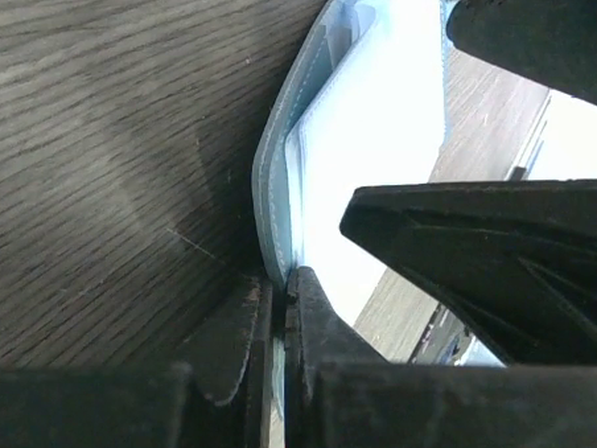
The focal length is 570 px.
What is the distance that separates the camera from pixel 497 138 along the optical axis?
17.26 inches

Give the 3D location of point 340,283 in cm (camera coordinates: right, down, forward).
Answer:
(1.3, 1.8, 17.8)

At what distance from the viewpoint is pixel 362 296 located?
206mm

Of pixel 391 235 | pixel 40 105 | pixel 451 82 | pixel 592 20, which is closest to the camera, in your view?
pixel 40 105

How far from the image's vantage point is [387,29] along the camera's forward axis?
17.4cm

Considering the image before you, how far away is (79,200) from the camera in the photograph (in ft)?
0.309

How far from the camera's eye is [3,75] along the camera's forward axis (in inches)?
3.04

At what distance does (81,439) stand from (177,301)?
9.4 centimetres

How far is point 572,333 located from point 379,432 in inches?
3.37

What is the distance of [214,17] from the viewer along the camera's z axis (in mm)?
114

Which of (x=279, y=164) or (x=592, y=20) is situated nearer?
(x=279, y=164)

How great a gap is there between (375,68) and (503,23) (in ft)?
0.123

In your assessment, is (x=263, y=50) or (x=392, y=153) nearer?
(x=263, y=50)

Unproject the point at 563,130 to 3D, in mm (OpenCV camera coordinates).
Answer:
(339, -121, 735)

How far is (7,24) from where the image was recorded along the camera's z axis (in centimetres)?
7.6

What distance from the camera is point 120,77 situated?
9.6cm

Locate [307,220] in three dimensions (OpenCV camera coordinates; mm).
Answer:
(2, -1, 143)

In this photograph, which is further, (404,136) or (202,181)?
(404,136)

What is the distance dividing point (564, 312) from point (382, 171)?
9.8 cm

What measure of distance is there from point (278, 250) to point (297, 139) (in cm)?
2.6

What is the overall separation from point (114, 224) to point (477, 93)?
0.292 m

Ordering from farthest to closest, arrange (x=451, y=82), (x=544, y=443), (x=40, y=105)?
(x=451, y=82)
(x=40, y=105)
(x=544, y=443)

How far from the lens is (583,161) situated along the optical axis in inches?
29.18
